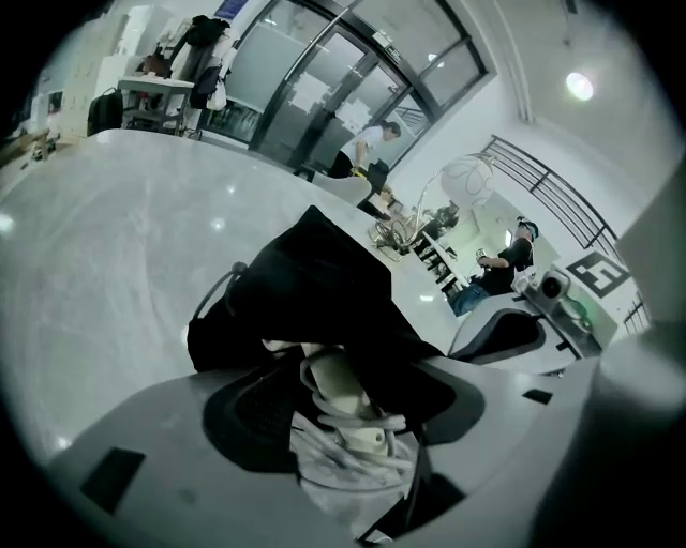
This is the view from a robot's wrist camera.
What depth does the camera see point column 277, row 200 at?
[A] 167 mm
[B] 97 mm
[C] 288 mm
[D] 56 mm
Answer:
C
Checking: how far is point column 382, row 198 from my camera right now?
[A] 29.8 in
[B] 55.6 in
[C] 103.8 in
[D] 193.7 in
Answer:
C
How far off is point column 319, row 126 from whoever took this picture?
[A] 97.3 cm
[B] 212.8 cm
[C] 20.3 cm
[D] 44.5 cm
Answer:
B
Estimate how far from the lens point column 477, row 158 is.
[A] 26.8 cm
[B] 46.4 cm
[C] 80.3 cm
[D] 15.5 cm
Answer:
A
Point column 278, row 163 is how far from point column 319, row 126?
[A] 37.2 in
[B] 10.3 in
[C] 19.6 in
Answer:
A
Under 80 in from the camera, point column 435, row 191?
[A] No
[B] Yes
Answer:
A
